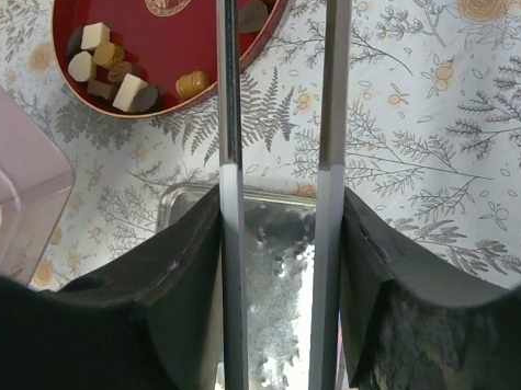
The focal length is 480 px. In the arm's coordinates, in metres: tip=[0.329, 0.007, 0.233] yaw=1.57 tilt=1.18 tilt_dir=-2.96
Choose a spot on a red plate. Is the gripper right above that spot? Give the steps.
Red plate: at (162, 31)
Spot straight below the gripper: (282, 196)
Error right in the picture ≈ -0.237 m
Error up in the picture ≈ 0.216 m
Picture right, in the arm's axes = (cos(yaw), sin(yaw)) = (cos(1.57), sin(1.57)) = (0.001, 1.000)
Picture up, in the arm's axes = (-sin(yaw), cos(yaw)) = (-1.000, 0.001)
Move = error right * picture right + error up * picture up = -0.237 * (0.001, 1.000) + 0.216 * (-1.000, 0.001) = (-0.216, -0.237) m
New position = tip + move = (0.329, 0.007) + (-0.216, -0.237) = (0.113, -0.230) m
Distance to move = sqrt((-0.216)^2 + (-0.237)^2) = 0.321 m
Lined up (within 0.02 m)? 0.321 >= 0.02, so no
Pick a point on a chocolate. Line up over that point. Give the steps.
Chocolate: at (252, 14)
Spot straight below the gripper: (282, 196)
Error right in the picture ≈ -0.121 m
Error up in the picture ≈ 0.198 m
Picture right, in the arm's axes = (cos(yaw), sin(yaw)) = (cos(1.57), sin(1.57)) = (0.001, 1.000)
Picture up, in the arm's axes = (-sin(yaw), cos(yaw)) = (-1.000, 0.001)
Move = error right * picture right + error up * picture up = -0.121 * (0.001, 1.000) + 0.198 * (-1.000, 0.001) = (-0.198, -0.121) m
New position = tip + move = (0.329, 0.007) + (-0.198, -0.121) = (0.131, -0.114) m
Distance to move = sqrt((-0.198)^2 + (-0.121)^2) = 0.232 m
Already lined up (within 0.02 m)? 0.232 >= 0.02, so no
